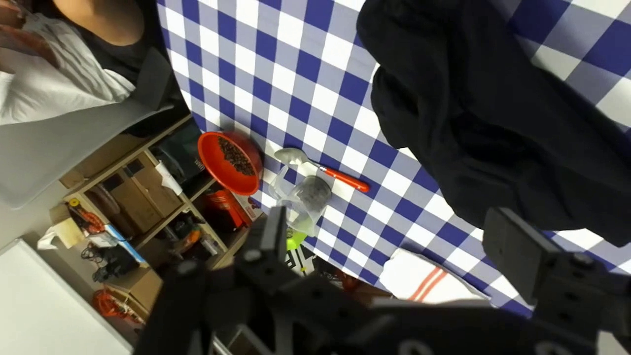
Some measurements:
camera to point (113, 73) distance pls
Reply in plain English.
Point (113, 73) sits 1.0 m from the camera.
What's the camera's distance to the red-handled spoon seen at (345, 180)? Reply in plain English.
From the viewpoint of this photo, the red-handled spoon seen at (345, 180) is 0.7 m away.
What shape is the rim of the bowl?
Round, like a circle
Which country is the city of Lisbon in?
Lisbon is in Portugal.
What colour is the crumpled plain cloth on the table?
The crumpled cloth is black.
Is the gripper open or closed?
The gripper is open.
